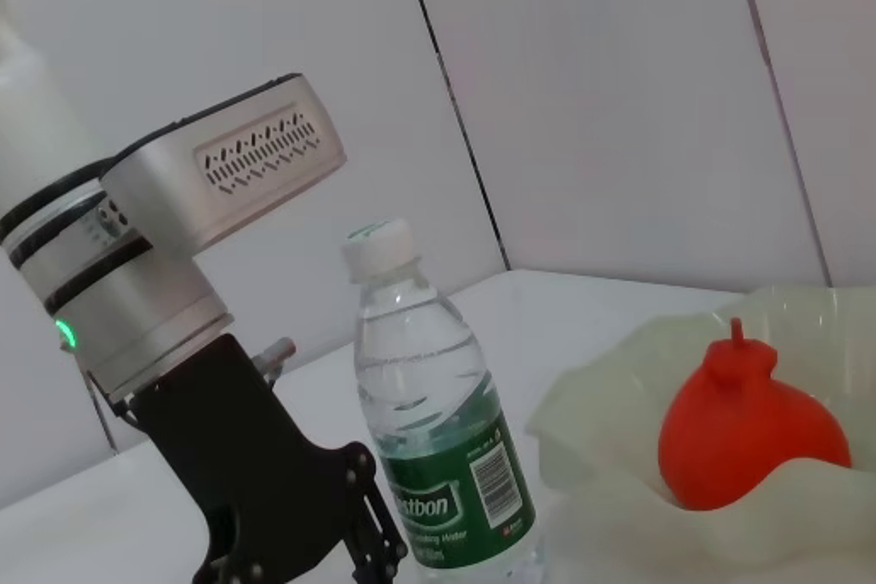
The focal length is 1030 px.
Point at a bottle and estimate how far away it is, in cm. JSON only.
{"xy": [427, 392], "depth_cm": 45.0}
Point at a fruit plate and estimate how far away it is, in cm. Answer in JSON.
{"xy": [597, 417], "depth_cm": 53.9}
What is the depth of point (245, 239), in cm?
92.6
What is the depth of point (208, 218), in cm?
34.9
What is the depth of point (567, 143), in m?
0.898
